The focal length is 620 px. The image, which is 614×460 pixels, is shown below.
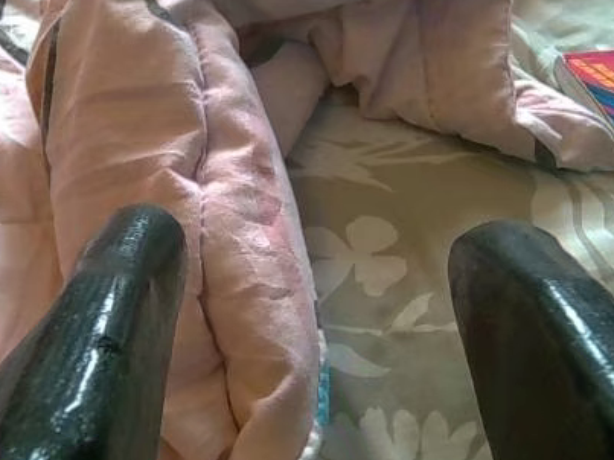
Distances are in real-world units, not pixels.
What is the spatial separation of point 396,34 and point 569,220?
0.108m

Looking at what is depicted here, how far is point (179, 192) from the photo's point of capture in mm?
180

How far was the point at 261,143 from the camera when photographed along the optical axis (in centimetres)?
20.0

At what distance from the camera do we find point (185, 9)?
8.08 inches

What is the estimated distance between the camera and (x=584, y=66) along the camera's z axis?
312 millimetres

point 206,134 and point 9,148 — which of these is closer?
point 206,134

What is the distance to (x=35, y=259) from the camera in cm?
23.5

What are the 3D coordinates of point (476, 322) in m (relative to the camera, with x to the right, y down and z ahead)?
(0.026, 0.014, 0.096)

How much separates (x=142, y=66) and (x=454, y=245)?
0.128 metres

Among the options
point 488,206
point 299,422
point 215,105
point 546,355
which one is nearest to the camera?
point 546,355

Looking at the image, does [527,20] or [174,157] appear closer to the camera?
[174,157]

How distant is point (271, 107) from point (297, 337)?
0.387ft

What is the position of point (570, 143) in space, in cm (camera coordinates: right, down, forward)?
(11.0, -3.6, 25.9)

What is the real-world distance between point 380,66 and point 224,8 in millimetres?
74

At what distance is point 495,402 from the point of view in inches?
3.50

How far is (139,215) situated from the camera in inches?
3.88

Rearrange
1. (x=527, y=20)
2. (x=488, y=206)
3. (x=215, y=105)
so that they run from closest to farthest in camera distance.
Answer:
(x=215, y=105) < (x=488, y=206) < (x=527, y=20)

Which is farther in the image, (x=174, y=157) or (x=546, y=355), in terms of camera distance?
(x=174, y=157)

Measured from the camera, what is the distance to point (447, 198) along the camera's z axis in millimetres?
262

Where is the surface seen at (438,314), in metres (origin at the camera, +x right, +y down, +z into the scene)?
(0.049, 0.031, 0.231)

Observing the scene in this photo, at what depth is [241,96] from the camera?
7.99 inches

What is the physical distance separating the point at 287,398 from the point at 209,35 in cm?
12.5

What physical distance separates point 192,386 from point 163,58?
0.334ft
